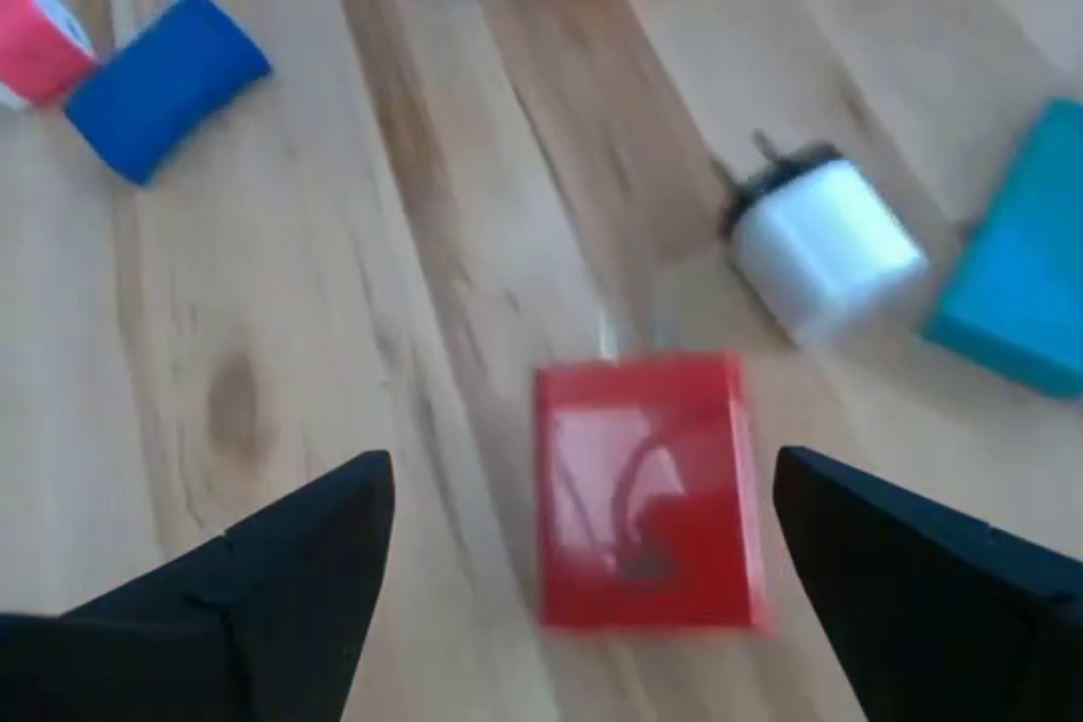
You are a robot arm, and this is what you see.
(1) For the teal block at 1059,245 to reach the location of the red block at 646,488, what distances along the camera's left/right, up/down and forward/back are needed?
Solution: 3.6 inches left; 2.0 inches down; 0.3 inches back
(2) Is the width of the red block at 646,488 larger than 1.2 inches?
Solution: yes
